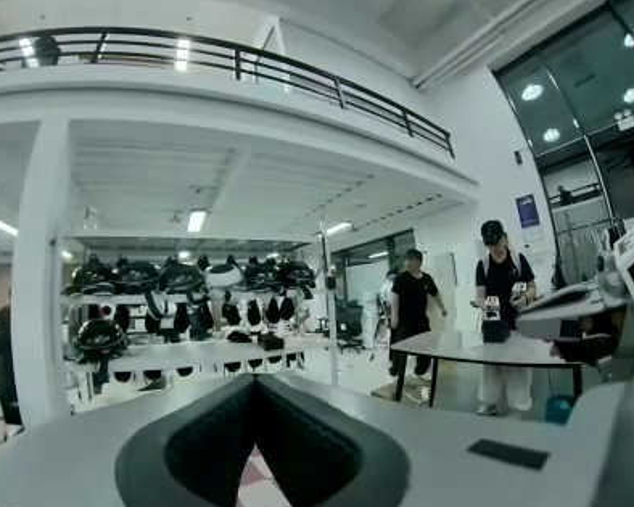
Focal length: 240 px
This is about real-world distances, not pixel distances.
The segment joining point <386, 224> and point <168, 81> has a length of 16.4 feet.
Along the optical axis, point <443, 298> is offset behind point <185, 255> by 7.0 feet.
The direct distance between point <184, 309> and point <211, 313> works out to 1.0 feet.
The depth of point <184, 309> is 6.0 feet.
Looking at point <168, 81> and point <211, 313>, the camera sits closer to point <168, 81>.
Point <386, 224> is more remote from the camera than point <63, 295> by 15.2 feet.
